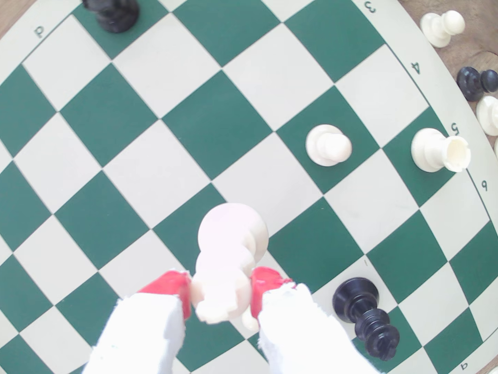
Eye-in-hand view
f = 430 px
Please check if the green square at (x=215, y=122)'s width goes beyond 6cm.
no
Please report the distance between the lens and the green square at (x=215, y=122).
It's 19.5cm away.
